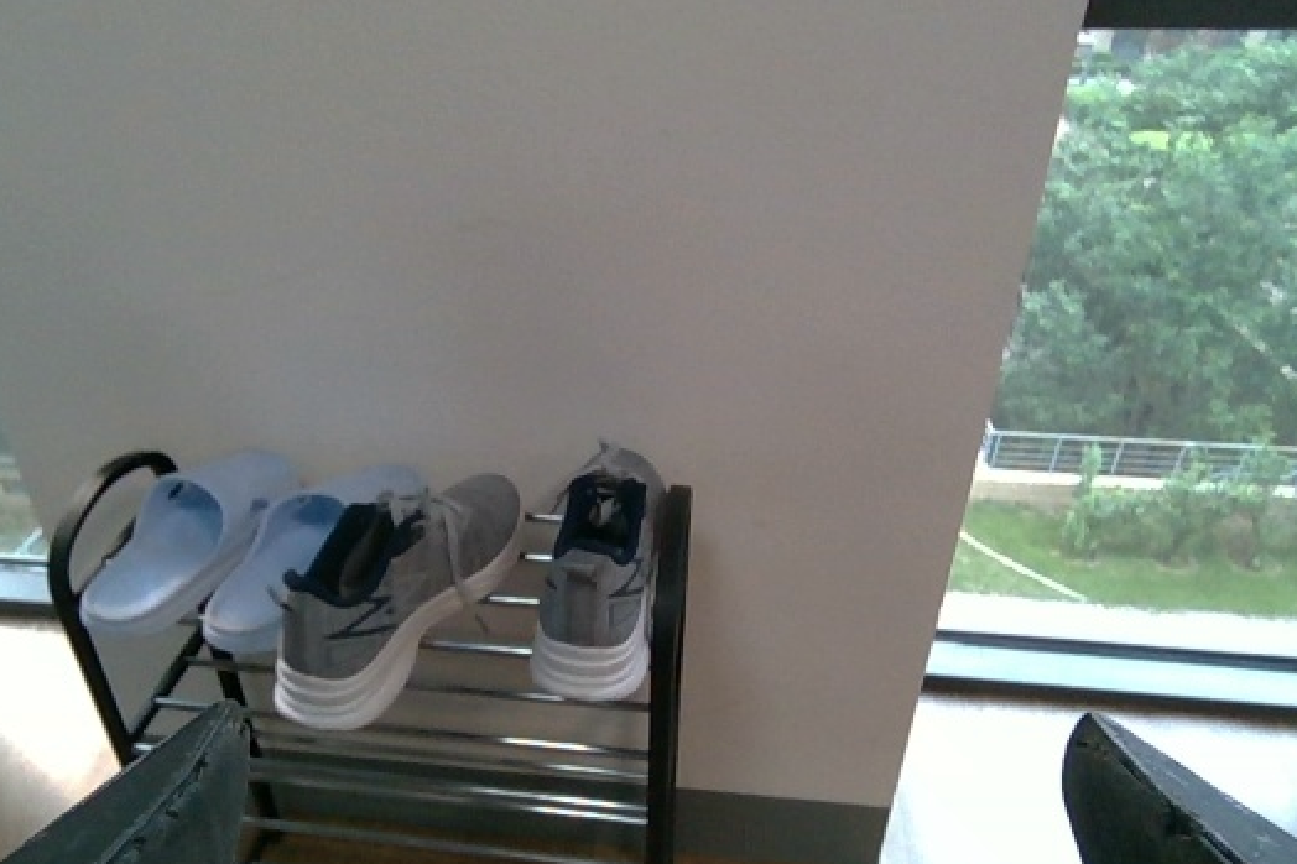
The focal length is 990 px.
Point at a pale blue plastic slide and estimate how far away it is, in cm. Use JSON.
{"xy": [199, 511], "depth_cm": 68.3}
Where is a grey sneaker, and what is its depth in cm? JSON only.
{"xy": [404, 560], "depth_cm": 61.1}
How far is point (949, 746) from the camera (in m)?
1.067
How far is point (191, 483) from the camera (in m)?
0.688
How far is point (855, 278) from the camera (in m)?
0.622
